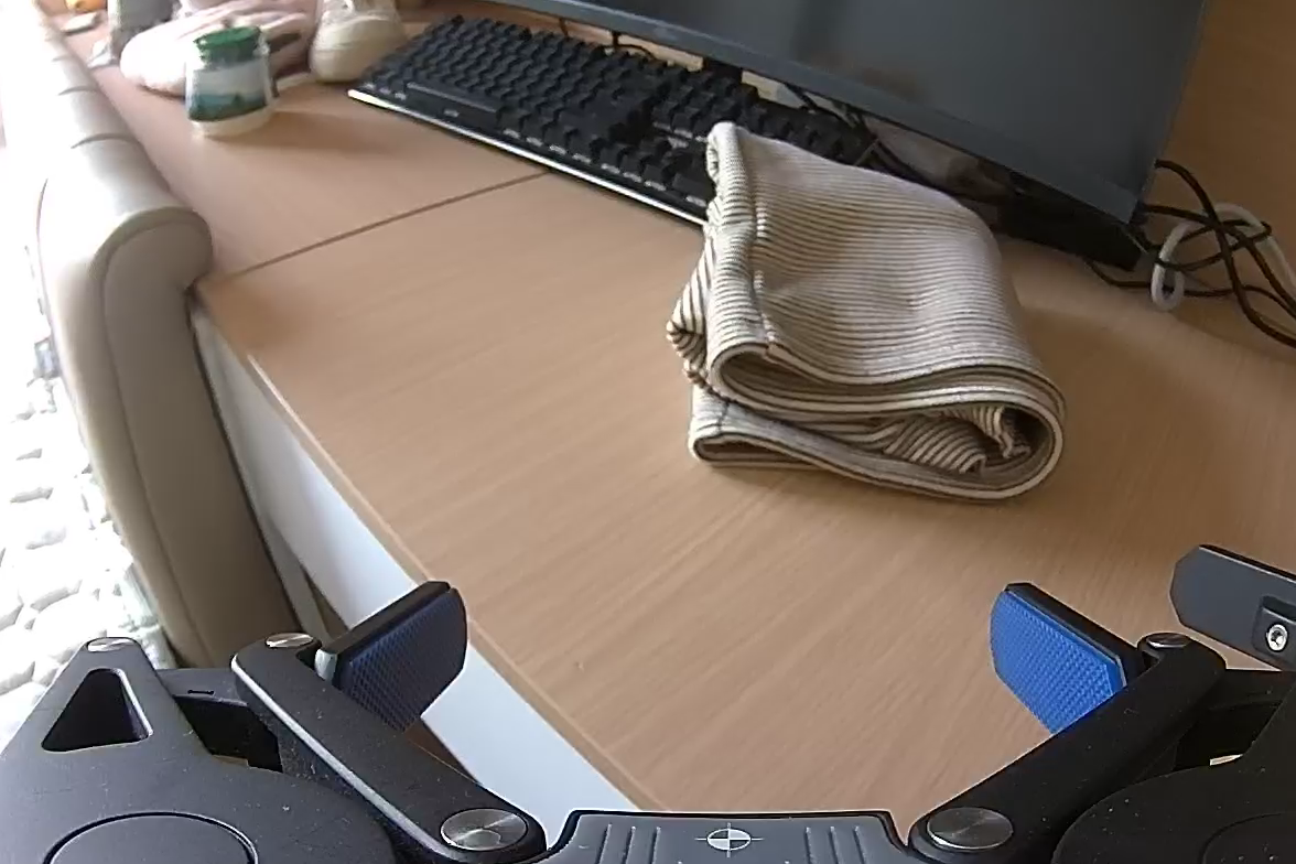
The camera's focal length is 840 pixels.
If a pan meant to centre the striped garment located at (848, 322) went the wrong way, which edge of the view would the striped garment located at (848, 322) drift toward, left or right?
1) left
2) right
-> 2) right
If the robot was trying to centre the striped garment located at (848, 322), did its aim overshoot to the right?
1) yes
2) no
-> 2) no
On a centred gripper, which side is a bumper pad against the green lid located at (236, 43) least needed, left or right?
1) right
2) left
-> 1) right
